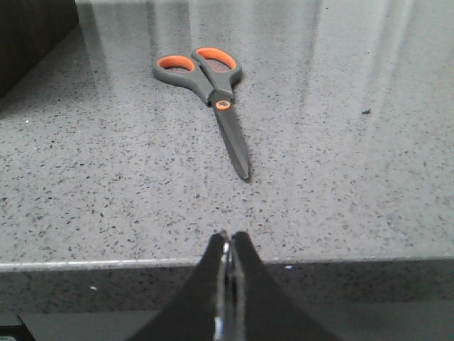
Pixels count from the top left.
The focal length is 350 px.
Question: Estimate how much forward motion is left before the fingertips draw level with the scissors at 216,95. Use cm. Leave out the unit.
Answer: 18.2

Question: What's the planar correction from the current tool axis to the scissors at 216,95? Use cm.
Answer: left: 0.9; up: 2.4

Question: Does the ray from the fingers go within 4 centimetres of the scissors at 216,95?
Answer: Yes.

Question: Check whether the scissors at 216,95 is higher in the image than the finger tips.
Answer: Yes.

